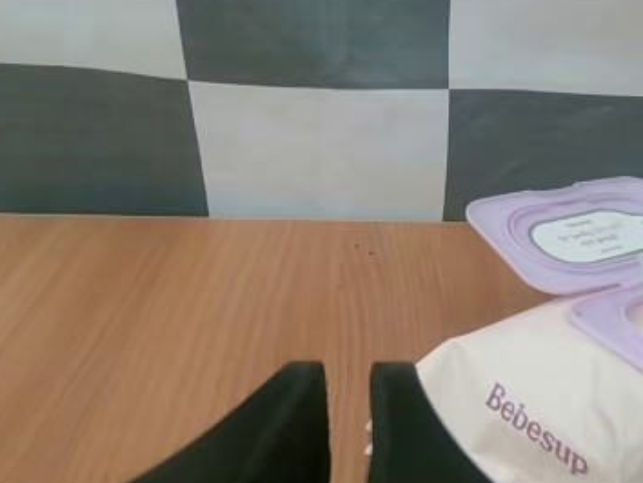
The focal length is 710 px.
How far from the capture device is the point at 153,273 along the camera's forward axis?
1.351ft

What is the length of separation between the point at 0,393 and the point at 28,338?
3.8 centimetres

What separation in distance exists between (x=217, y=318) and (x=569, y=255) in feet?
0.594

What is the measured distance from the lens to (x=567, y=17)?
1.243ft

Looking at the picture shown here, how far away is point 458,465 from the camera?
8.0 centimetres

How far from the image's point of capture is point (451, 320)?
358 millimetres

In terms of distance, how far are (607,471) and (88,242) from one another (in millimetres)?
336

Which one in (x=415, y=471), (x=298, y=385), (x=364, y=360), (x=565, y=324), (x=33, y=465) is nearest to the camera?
(x=415, y=471)

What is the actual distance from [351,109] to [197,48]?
0.095 metres

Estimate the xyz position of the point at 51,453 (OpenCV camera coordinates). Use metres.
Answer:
(-0.106, 0.084, 0.304)

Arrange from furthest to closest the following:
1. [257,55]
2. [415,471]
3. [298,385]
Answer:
1. [257,55]
2. [298,385]
3. [415,471]

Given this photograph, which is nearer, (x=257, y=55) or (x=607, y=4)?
(x=607, y=4)

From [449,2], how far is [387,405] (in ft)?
1.083

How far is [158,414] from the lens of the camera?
0.317m

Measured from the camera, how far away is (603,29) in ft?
1.245

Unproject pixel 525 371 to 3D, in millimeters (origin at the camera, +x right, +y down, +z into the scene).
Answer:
(69, 44, 233)

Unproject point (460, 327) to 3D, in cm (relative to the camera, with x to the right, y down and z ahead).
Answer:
(7.0, 4.3, 35.3)

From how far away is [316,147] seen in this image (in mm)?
440

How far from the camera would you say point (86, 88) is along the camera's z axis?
1.438 ft

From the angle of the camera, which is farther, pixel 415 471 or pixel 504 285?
pixel 504 285

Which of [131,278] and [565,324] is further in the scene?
[131,278]

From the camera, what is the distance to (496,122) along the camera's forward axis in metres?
0.419

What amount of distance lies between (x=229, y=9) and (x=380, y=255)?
16.3cm
